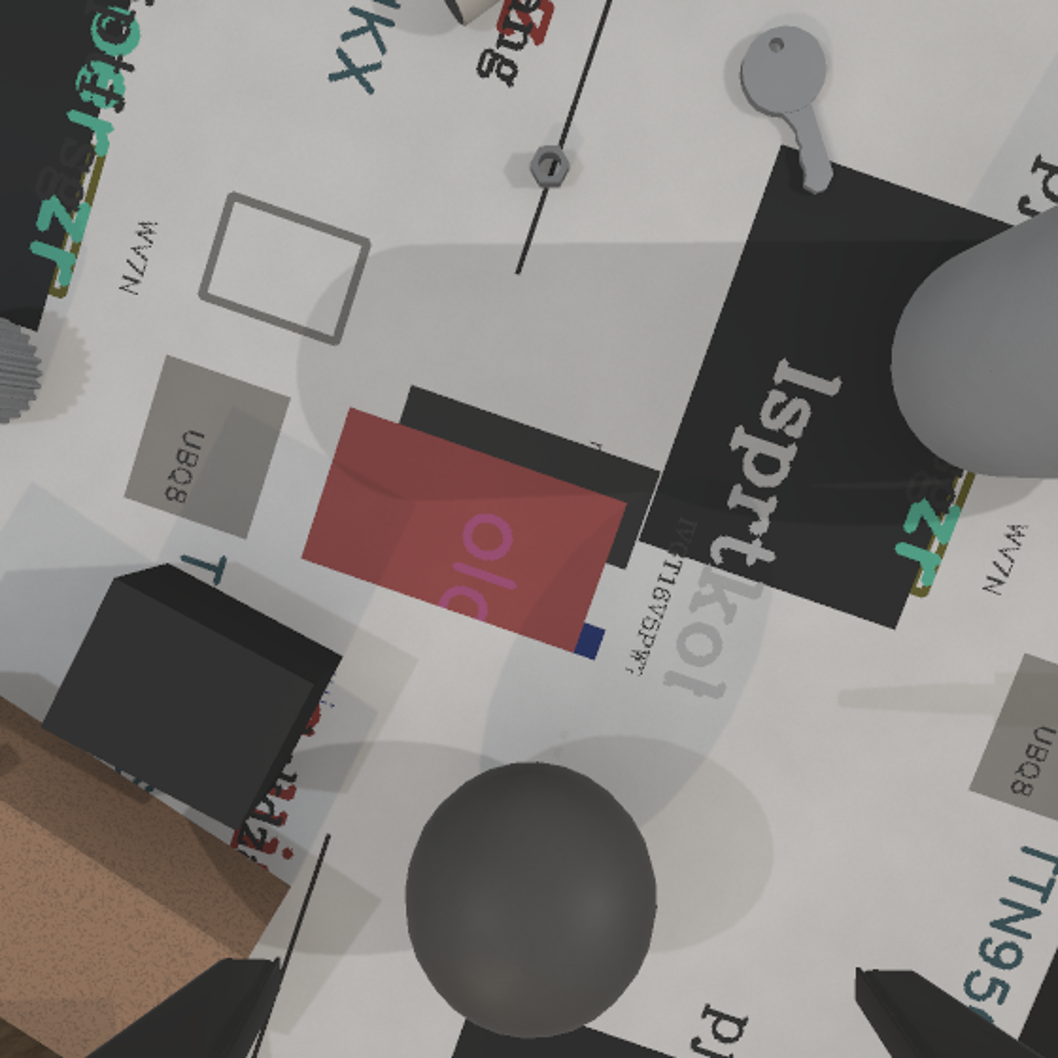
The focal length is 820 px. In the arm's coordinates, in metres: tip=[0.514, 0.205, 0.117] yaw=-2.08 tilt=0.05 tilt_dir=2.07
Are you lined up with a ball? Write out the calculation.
Ball: at (531, 900)
Going straight down, the gripper lands at: (557, 681)
Gap right in the image ≈ -0.006 m
Gap up in the image ≈ -0.033 m
Image right, in the arm's axes = (cos(yaw), sin(yaw)) = (cos(-2.08), sin(-2.08)) = (-0.487, -0.873)
Image up, in the arm's axes = (-sin(yaw), cos(yaw)) = (0.873, -0.487)
Move = gap right · image right + gap up · image up = -0.006 · (-0.487, -0.873) + (-0.033) · (0.873, -0.487) = (-0.026, 0.021) m
Goal = tip + move = (0.514, 0.205) + (-0.026, 0.021) = (0.488, 0.226) m
Distance to move = √((-0.026)² + 0.021²) = 0.033 m
Lined up (within 0.02 m)? 0.033 ≥ 0.02, so no
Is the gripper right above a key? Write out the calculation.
Key: at (790, 93)
Going straight down, the gripper lands at: (557, 681)
Gap right in the image ≈ 0.061 m
Gap up in the image ≈ 0.166 m
Image right, in the arm's axes = (cos(yaw), sin(yaw)) = (cos(-2.08), sin(-2.08)) = (-0.487, -0.873)
Image up, in the arm's axes = (-sin(yaw), cos(yaw)) = (0.873, -0.487)
Move = gap right · image right + gap up · image up = 0.061 · (-0.487, -0.873) + 0.166 · (0.873, -0.487) = (0.115, -0.134) m
Goal = tip + move = (0.514, 0.205) + (0.115, -0.134) = (0.629, 0.071) m
Distance to move = √(0.115² + (-0.134)²) = 0.177 m
Lined up (within 0.02 m)? 0.177 ≥ 0.02, so no
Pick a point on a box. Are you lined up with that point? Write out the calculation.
Box: at (106, 894)
Going straight down, the gripper lands at: (557, 681)
Gap right in the image ≈ -0.116 m
Gap up in the image ≈ -0.047 m
Image right, in the arm's axes = (cos(yaw), sin(yaw)) = (cos(-2.08), sin(-2.08)) = (-0.487, -0.873)
Image up, in the arm's axes = (-sin(yaw), cos(yaw)) = (0.873, -0.487)
Move = gap right · image right + gap up · image up = -0.116 · (-0.487, -0.873) + (-0.047) · (0.873, -0.487) = (0.015, 0.124) m
Goal = tip + move = (0.514, 0.205) + (0.015, 0.124) = (0.529, 0.329) m
Distance to move = √(0.015² + 0.124²) = 0.125 m
Lined up (within 0.02 m)? 0.125 ≥ 0.02, so no
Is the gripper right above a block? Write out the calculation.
Block: at (191, 692)
Going straight down, the gripper lands at: (557, 681)
Gap right in the image ≈ -0.096 m
Gap up in the image ≈ 0.004 m
Image right, in the arm's axes = (cos(yaw), sin(yaw)) = (cos(-2.08), sin(-2.08)) = (-0.487, -0.873)
Image up, in the arm's axes = (-sin(yaw), cos(yaw)) = (0.873, -0.487)
Move = gap right · image right + gap up · image up = -0.096 · (-0.487, -0.873) + 0.004 · (0.873, -0.487) = (0.050, 0.082) m
Goal = tip + move = (0.514, 0.205) + (0.050, 0.082) = (0.564, 0.287) m
Distance to move = √(0.050² + 0.082²) = 0.096 m
Lined up (within 0.02 m)? 0.096 ≥ 0.02, so no
